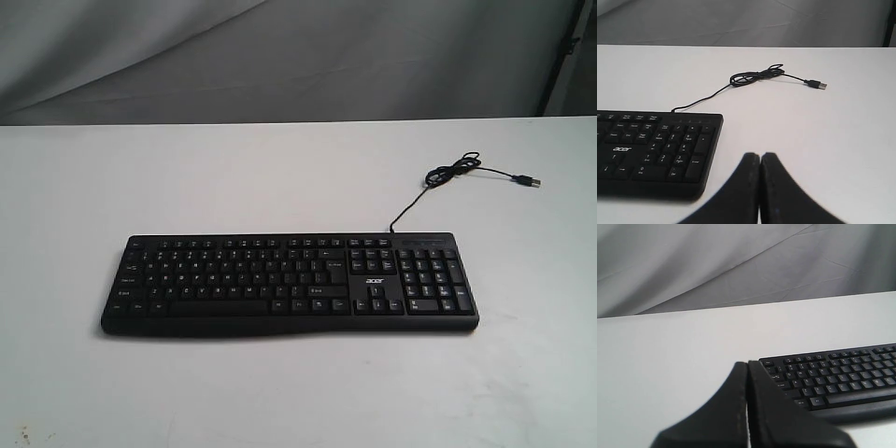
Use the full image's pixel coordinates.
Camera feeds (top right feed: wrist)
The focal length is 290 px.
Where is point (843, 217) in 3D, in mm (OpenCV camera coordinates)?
(99, 108, 293)

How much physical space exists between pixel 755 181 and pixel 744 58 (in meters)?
0.543

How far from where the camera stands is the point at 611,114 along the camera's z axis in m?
0.408

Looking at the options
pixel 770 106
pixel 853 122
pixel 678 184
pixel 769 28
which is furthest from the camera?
pixel 769 28

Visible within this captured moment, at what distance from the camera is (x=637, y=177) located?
315 millimetres

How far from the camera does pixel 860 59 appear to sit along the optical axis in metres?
0.599

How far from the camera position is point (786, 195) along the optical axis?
0.081 metres

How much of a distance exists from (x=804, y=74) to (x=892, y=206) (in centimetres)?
30.6

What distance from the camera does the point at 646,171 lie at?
0.321 metres

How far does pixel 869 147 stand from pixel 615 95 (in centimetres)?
41.3

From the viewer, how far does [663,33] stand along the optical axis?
1154mm

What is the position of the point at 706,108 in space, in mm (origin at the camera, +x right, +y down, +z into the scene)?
(-63, -5, 459)

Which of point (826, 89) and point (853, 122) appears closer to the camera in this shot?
point (853, 122)

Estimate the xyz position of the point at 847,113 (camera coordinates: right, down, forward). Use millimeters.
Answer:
(157, 2, 439)

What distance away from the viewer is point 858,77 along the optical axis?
0.534 metres

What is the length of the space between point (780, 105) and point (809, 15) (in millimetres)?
698

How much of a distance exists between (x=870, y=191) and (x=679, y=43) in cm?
101.2

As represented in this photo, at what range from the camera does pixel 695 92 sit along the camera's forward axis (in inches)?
19.77

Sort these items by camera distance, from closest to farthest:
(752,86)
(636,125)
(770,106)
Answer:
(636,125) → (770,106) → (752,86)

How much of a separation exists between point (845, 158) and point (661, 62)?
0.424 m

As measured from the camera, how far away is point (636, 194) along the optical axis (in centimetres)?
31.2

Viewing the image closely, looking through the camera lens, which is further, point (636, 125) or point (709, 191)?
point (636, 125)

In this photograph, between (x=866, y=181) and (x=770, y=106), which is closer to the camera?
(x=866, y=181)
